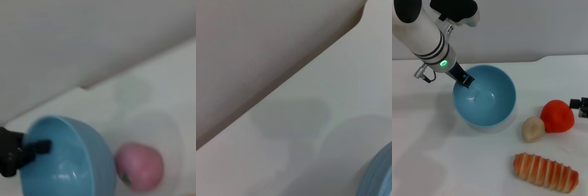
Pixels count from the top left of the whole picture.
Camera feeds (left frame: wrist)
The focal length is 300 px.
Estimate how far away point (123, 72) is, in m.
0.55
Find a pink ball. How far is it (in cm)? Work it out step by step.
Location: (139, 166)
Opposite edges: (139, 143), (139, 192)
Span in the image = 192 - 143 = 49 px
True span ≈ 5.9 cm
Depth = focal length × true span / span in the image = 300 × 5.9 / 49 = 36.1 cm
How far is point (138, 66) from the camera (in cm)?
52.4
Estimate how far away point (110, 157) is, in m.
0.37
